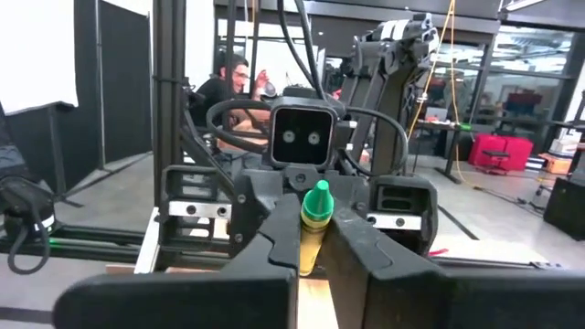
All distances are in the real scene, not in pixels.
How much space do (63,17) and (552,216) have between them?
453.9 centimetres

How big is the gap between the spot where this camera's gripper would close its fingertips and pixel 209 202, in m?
0.108

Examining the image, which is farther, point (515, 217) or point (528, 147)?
point (528, 147)

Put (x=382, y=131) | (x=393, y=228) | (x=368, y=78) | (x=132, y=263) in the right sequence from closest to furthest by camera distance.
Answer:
1. (x=393, y=228)
2. (x=368, y=78)
3. (x=382, y=131)
4. (x=132, y=263)

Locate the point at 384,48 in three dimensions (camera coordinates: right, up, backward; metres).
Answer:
(0.112, 0.137, -0.356)

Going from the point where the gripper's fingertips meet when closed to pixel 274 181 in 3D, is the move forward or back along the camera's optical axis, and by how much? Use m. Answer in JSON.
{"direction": "forward", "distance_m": 0.072}

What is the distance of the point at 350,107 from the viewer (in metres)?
0.322

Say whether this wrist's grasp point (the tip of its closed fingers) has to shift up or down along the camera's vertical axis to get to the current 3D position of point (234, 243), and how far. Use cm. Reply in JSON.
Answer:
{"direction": "down", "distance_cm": 3.0}

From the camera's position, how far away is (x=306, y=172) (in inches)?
8.19

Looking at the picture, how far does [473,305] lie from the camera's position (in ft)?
0.118

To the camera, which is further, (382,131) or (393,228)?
(382,131)

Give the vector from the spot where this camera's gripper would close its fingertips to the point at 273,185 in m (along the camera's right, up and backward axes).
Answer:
(-0.021, 0.005, -0.071)

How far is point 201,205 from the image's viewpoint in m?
0.192

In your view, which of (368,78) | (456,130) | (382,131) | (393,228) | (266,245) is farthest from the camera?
(456,130)

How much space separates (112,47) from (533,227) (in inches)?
173.69

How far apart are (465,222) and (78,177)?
3.575m

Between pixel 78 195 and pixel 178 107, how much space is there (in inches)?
104.83

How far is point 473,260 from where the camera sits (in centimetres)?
58.8

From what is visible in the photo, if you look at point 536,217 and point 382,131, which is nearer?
point 382,131

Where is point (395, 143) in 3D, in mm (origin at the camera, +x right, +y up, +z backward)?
(139, 27, -398)

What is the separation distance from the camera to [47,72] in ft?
7.001

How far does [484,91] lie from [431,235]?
539.6 centimetres

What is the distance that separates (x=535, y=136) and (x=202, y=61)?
5.139 m

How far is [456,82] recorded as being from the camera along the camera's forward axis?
4518 mm

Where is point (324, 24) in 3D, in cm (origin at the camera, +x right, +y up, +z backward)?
(45.5, 190.7, -408.6)

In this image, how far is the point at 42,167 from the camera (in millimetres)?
2229

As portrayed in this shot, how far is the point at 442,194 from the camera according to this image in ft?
11.454
